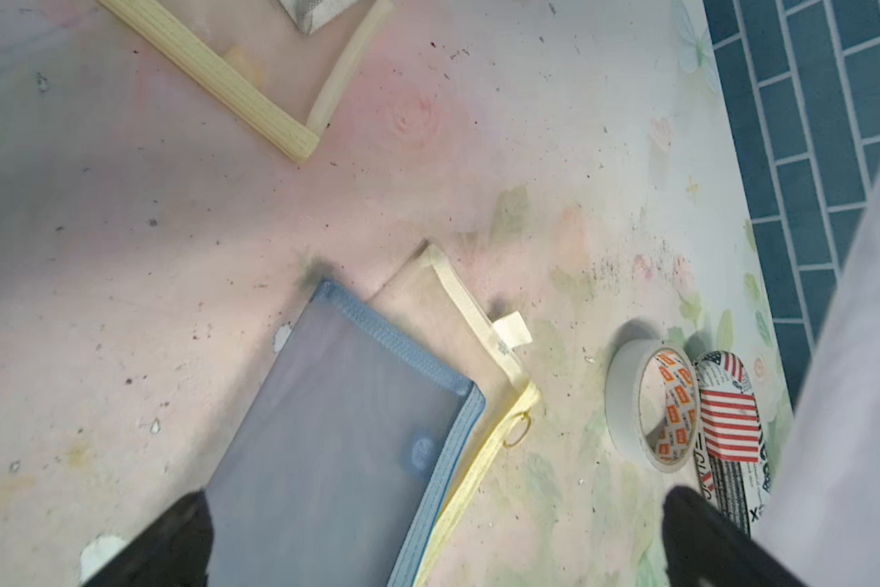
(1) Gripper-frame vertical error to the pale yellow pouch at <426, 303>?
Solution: 70 mm down.
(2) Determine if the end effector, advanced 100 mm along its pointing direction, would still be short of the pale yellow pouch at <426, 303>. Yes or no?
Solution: Yes.
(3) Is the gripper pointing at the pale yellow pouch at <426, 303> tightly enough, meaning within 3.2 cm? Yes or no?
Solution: No.
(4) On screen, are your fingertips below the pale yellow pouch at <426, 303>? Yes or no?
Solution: Yes.
